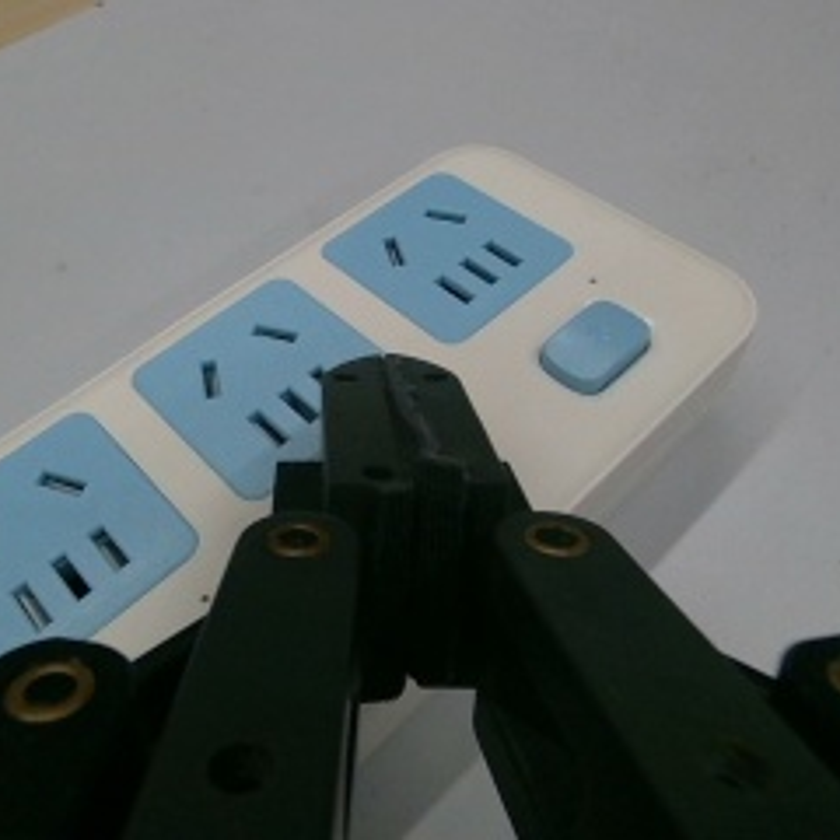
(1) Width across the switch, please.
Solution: 1.2 cm
